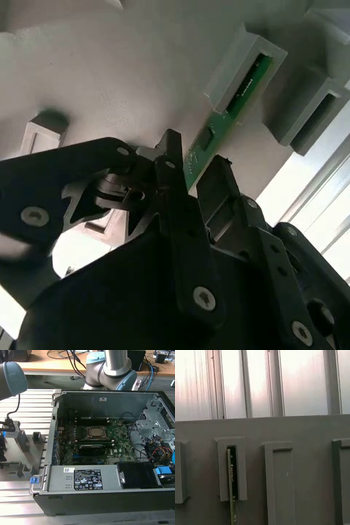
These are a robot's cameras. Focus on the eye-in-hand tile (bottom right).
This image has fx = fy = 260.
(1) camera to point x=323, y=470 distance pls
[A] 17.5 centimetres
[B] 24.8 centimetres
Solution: A
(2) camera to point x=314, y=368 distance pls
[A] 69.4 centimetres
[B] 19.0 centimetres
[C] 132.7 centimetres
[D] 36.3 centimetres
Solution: B
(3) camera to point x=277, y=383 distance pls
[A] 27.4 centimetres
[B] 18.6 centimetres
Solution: B
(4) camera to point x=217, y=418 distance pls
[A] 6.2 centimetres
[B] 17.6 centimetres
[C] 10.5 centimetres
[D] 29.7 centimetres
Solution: B
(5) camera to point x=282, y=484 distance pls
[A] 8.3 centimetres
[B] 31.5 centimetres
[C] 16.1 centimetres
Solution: C
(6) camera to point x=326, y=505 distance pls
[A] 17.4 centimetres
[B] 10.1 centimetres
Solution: A
